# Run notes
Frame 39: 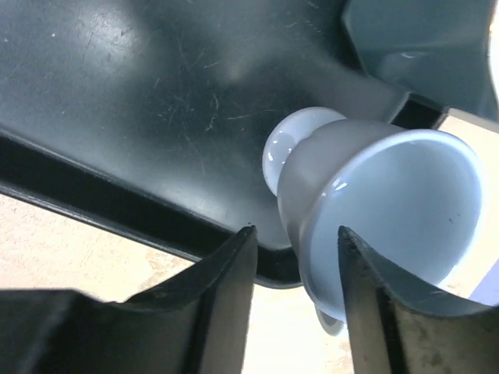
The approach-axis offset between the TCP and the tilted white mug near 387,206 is 3.3 centimetres.
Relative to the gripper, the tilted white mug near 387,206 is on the right.
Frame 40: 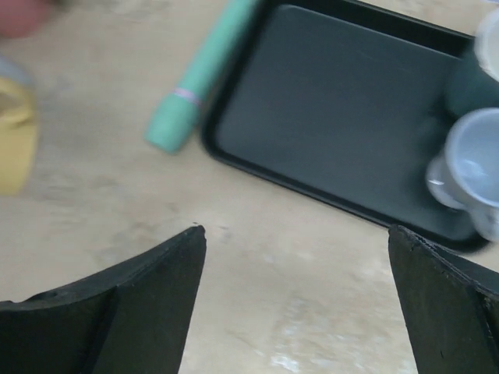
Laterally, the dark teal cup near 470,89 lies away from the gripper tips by 16.3 centimetres to the right.
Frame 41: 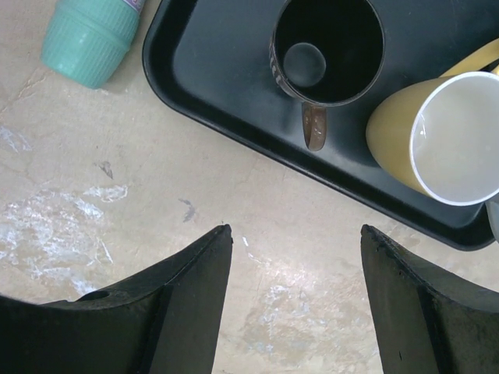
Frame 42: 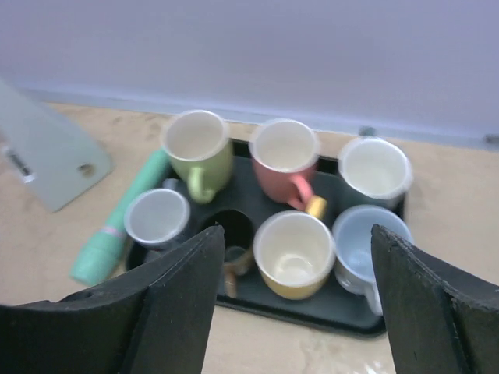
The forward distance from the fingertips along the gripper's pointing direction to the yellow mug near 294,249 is 14.7 centimetres.
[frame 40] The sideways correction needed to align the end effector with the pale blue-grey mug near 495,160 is 19.6 centimetres to the right.
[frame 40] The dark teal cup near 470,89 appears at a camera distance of 31.5 centimetres.
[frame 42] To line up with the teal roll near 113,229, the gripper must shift left.
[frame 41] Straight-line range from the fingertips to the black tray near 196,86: 17.5 centimetres.
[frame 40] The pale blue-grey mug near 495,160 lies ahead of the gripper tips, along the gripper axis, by 16.7 centimetres.
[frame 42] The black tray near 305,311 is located 29.0 centimetres from the end effector's fingertips.
